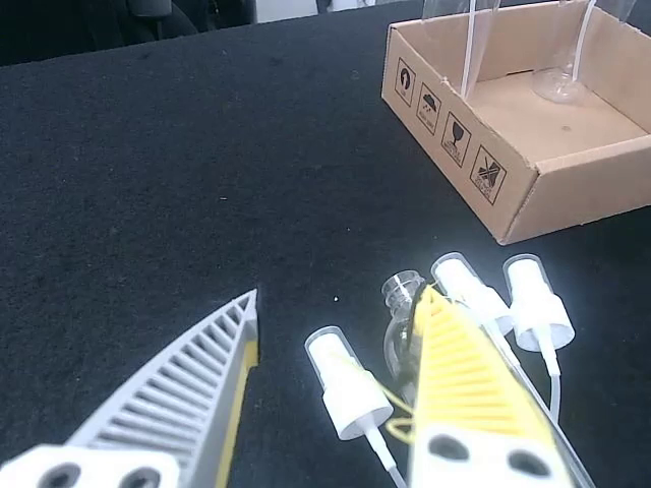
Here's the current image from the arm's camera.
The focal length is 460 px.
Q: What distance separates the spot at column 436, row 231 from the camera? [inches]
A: 9.8 in
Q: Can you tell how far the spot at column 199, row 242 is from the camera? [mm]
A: 246 mm
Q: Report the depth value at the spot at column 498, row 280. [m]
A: 0.228 m
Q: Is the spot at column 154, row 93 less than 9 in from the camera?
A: no
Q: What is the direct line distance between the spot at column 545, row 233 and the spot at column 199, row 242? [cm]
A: 18.2 cm
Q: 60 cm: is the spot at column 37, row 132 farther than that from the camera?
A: no
